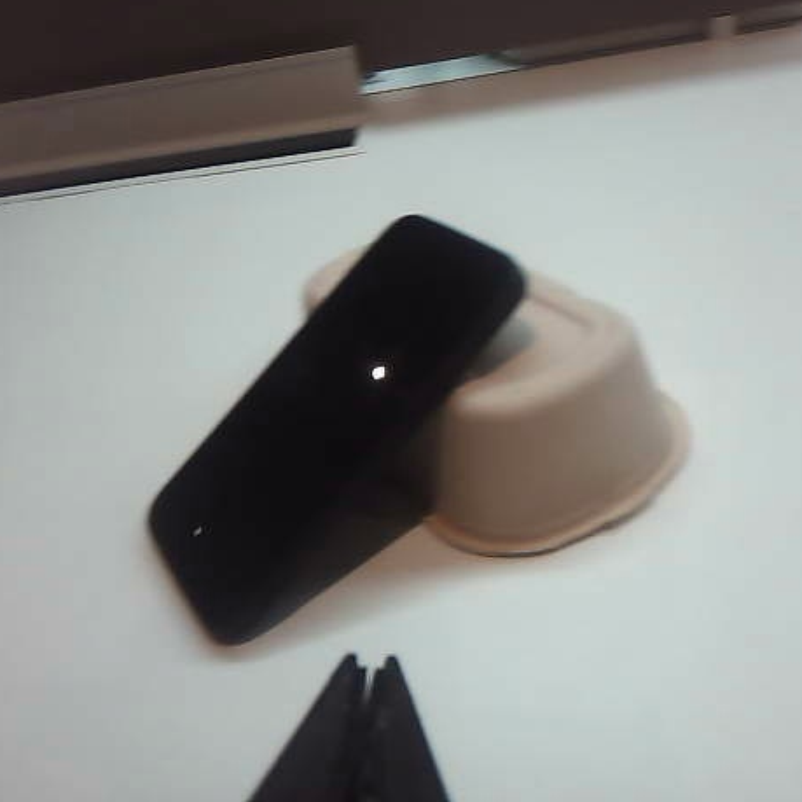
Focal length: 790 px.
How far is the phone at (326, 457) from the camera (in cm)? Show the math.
Real size ≈ 16.4 cm
Opposite edges: (196, 610), (501, 253)
Size in the image = sqrt((501 - 196)^2 + (610 - 253)^2) = 470 px
Distance = focal length * real size / size in the image = 790 * 16.4 / 470 = 27.6 cm
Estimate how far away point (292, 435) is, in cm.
28.3
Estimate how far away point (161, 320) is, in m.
0.46
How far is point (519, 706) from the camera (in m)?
0.23
